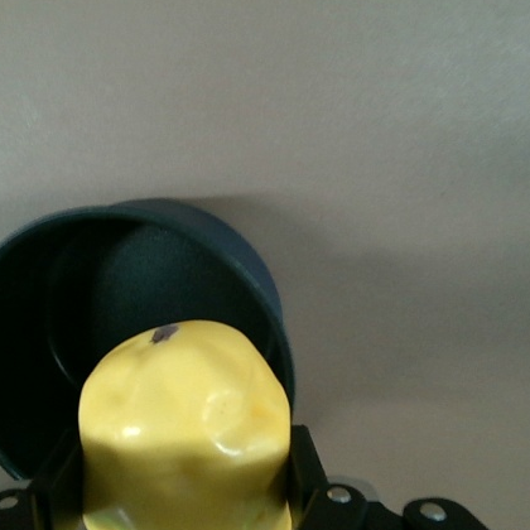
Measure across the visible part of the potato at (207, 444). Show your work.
True size ≈ 6.1 cm
Opposite edges: (81, 446), (291, 444)
Apparent size = √((291 − 81)² + (446 − 444)²) = 210 px
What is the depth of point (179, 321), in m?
0.315
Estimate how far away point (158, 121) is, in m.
0.285
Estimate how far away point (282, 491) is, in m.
0.141
